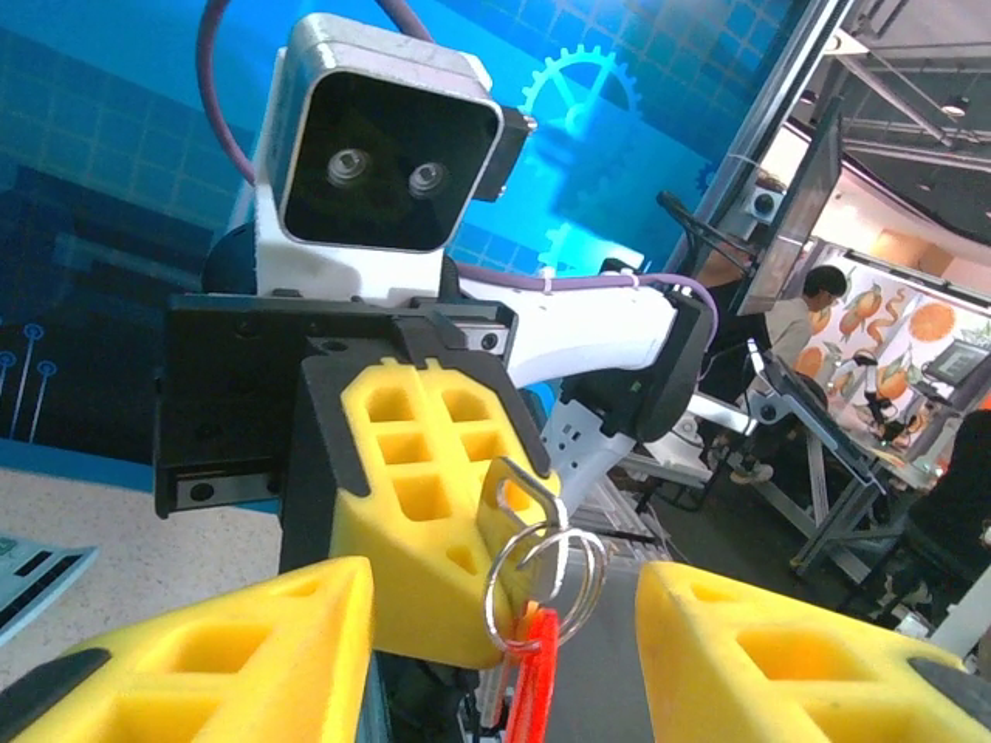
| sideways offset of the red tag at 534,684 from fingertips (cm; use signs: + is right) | 0.5 |
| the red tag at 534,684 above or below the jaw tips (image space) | below |
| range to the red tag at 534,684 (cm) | 10.1 |
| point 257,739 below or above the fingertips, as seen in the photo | below |
